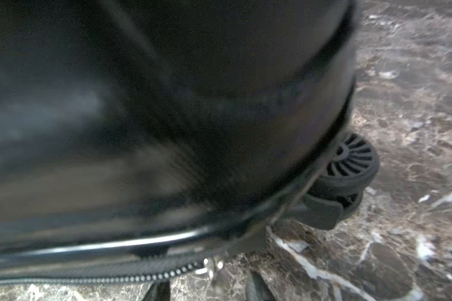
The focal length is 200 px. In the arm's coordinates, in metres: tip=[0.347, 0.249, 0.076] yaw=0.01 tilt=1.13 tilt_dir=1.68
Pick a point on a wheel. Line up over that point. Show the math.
Wheel: at (350, 171)
Spot straight below the gripper: (224, 298)
Error right in the image ~ 0.085 m
Error up in the image ~ 0.053 m
Image right, in the arm's axes = (cos(yaw), sin(yaw)) = (cos(0.01), sin(0.01)) = (1.000, 0.010)
Image up, in the arm's axes = (-sin(yaw), cos(yaw)) = (-0.010, 1.000)
Move = error right * image right + error up * image up = 0.085 * (1.000, 0.010) + 0.053 * (-0.010, 1.000) = (0.084, 0.054) m
Target = tip + move = (0.347, 0.249) + (0.084, 0.054) = (0.431, 0.303) m
Length of the move = sqrt(0.084**2 + 0.054**2) = 0.100 m
Already lined up (within 0.02 m)? 0.100 >= 0.02, so no
